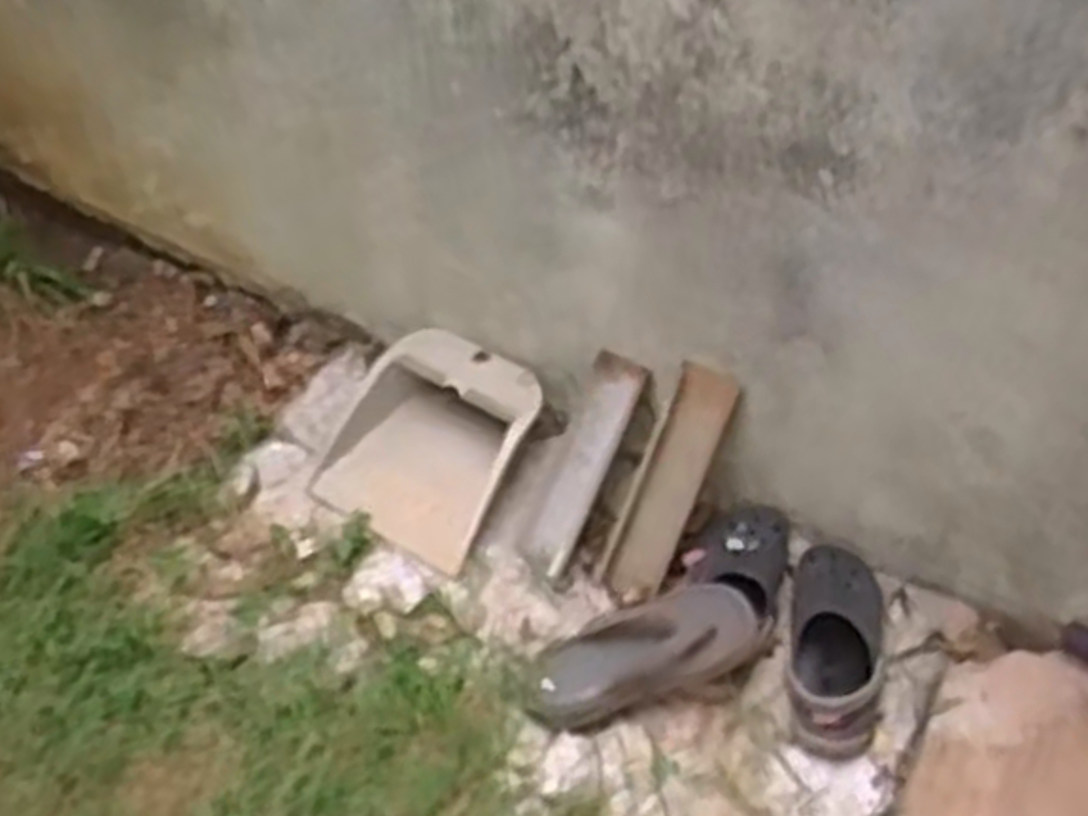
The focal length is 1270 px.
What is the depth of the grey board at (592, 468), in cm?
158.6
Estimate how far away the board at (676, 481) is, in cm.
154.9
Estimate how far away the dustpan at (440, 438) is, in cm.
163.7
